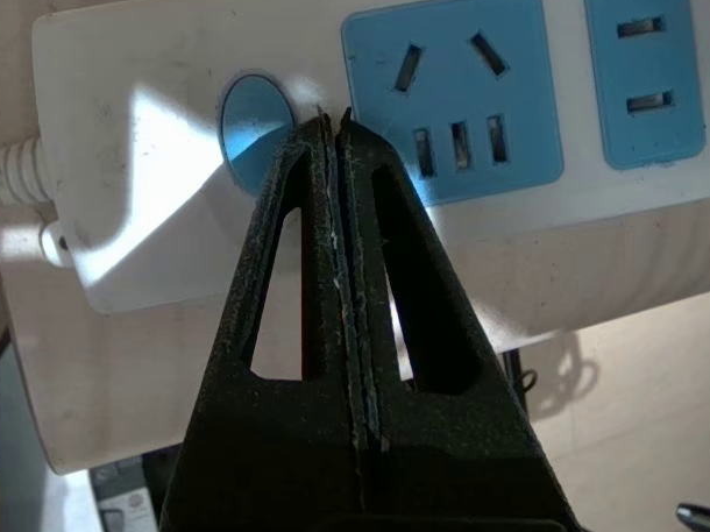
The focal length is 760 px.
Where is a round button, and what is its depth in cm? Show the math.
Pixel: (250, 113)
Opposite edges: (228, 168), (274, 81)
Apparent size = √((274 - 228)² + (168 - 81)²) = 98 px
Actual size ≈ 1.6 cm
Depth = focal length × actual size / apparent size = 760 × 1.6 / 98 = 12.4 cm
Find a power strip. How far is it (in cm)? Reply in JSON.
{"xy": [170, 65], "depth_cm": 12.1}
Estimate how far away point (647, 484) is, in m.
1.20
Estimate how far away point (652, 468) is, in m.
1.20
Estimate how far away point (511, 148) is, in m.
0.12
